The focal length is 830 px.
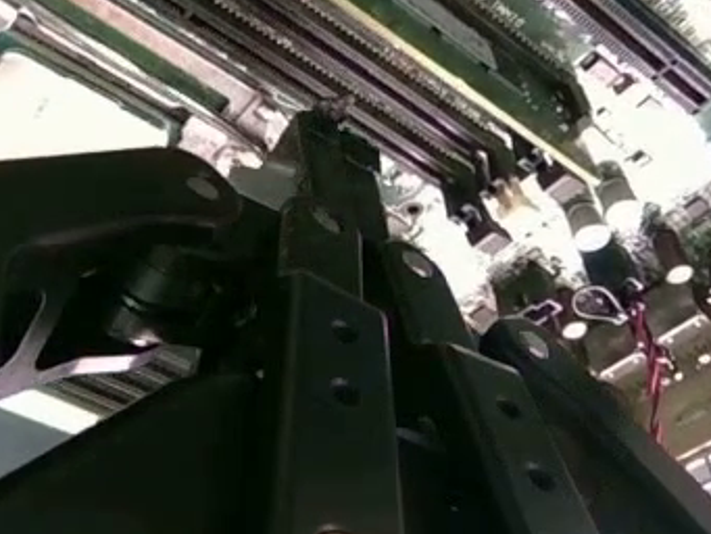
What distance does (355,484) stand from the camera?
0.075 meters

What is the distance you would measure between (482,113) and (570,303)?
2.56 inches

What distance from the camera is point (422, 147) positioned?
181 millimetres

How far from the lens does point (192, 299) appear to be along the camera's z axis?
0.361ft

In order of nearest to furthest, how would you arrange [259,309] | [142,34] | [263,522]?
[263,522] → [259,309] → [142,34]

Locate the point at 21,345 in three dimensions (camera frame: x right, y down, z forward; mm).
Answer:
(-39, 9, 94)

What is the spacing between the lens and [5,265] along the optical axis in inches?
3.17

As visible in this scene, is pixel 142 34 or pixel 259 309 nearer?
pixel 259 309

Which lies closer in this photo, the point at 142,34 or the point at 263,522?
the point at 263,522

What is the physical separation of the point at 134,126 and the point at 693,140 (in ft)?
0.401

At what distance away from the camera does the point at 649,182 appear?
7.79 inches

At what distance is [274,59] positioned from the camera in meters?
0.161

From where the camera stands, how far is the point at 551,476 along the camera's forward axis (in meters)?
0.089

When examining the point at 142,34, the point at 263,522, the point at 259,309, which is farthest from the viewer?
the point at 142,34

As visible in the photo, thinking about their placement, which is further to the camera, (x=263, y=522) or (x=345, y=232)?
(x=345, y=232)

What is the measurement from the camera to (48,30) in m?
0.154

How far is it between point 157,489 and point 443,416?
37 mm

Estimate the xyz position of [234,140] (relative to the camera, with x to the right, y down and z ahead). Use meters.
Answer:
(-0.026, -0.027, 0.173)

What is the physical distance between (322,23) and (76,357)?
8.6cm

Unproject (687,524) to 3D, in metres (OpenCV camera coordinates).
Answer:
(0.037, 0.029, 0.099)

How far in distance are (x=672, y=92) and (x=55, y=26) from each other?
0.402 feet

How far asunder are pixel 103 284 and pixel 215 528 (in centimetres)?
4.4

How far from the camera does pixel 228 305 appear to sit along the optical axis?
0.113 m
